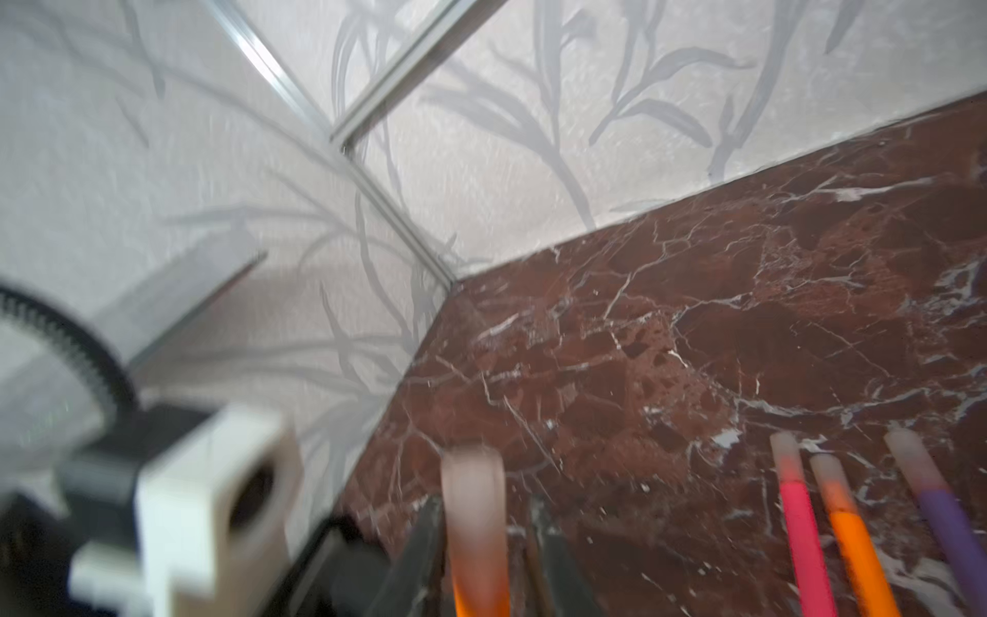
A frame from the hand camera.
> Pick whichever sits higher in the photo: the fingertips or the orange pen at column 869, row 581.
the fingertips
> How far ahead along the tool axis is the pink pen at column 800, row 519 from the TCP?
around 3.1 inches
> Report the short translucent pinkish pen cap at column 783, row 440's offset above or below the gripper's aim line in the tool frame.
down by 4.3 inches
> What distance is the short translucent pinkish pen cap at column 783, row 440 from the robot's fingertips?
around 11.1 inches
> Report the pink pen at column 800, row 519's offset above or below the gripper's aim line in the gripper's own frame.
down by 5.0 inches
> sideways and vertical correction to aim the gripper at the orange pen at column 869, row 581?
right by 8.6 inches, then down by 4.9 inches
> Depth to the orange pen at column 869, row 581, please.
around 7.6 inches
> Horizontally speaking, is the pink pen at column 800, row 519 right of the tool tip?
yes
